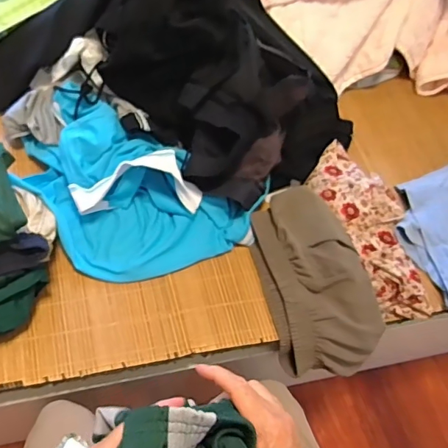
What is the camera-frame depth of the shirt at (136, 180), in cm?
80.5
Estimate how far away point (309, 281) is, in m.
0.71
